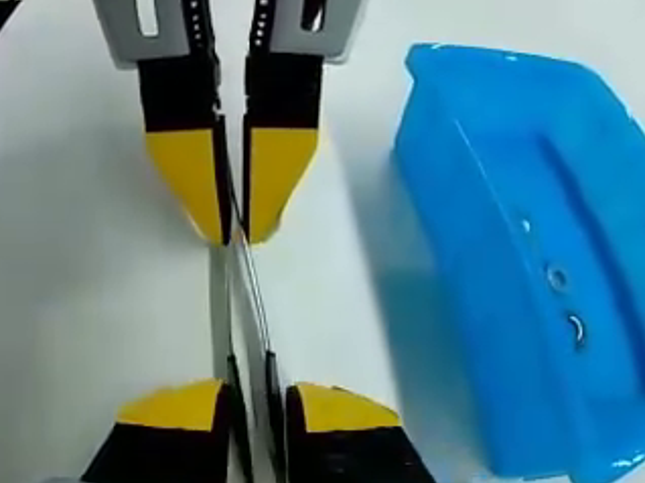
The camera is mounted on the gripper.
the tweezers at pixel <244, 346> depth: 5.5 inches
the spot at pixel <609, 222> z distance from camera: 7.4 inches
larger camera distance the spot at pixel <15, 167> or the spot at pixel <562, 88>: the spot at pixel <562, 88>
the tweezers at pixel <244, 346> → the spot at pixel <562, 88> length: 7.7 inches
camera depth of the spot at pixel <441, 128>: 6.0 inches
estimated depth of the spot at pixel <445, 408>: 5.4 inches
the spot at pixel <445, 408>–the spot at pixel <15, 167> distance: 8.0 inches
